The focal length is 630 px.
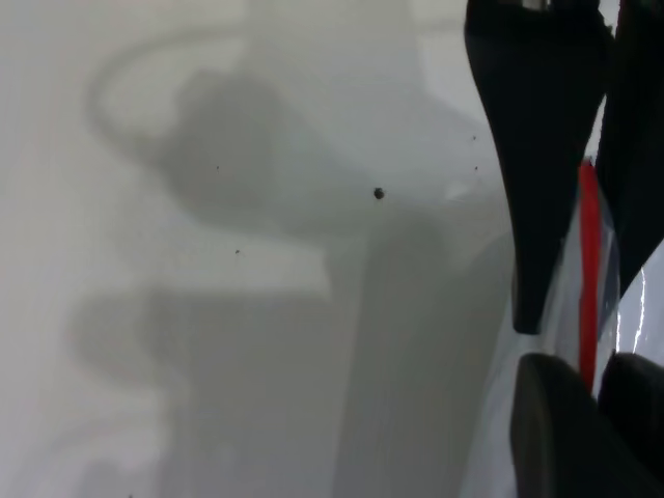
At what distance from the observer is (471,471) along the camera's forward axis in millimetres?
246

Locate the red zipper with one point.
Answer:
(588, 259)

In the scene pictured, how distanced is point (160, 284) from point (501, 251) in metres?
0.135

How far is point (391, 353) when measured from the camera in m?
0.245

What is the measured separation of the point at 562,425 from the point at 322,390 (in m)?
0.147

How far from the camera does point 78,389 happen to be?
21.8cm

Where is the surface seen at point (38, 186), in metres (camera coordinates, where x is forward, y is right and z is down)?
(0.222, -0.104, -0.024)

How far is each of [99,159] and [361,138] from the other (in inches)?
3.87

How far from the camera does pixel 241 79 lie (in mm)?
243

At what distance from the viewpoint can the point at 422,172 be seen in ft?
0.843

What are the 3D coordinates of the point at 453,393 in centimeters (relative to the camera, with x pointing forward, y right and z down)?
(24.8, 4.5, 5.4)

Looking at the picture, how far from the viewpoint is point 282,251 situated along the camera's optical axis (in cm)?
24.0

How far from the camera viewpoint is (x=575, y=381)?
112 millimetres

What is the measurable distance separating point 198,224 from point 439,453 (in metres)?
0.126

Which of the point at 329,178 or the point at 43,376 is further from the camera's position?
the point at 329,178

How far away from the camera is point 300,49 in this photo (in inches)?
9.86

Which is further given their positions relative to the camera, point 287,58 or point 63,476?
point 287,58
